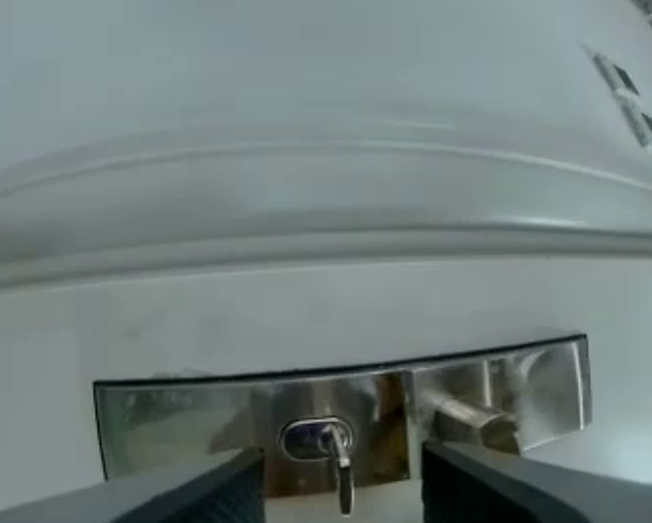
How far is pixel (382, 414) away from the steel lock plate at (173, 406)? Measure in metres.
0.109
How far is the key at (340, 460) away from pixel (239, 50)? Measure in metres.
0.322
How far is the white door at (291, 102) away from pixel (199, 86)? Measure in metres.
0.075
